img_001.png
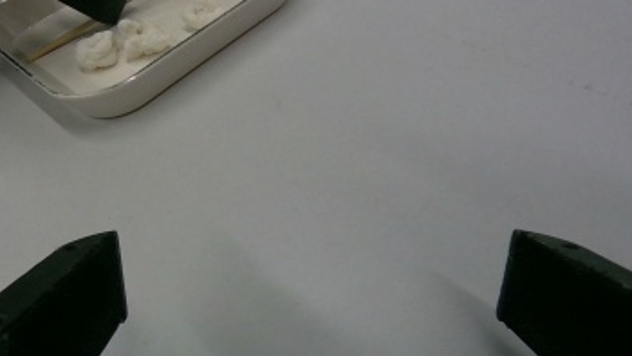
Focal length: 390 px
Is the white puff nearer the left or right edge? Left
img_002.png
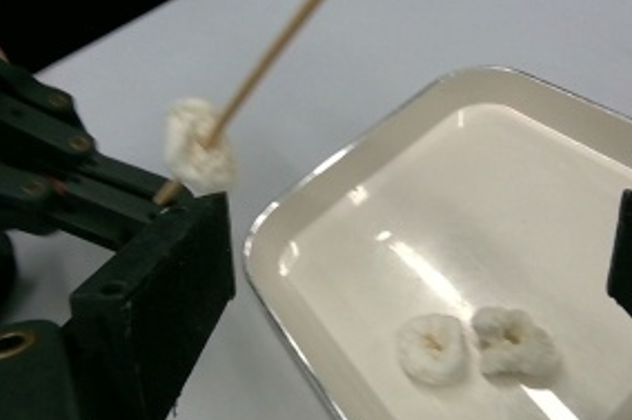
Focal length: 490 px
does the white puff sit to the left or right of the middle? Right
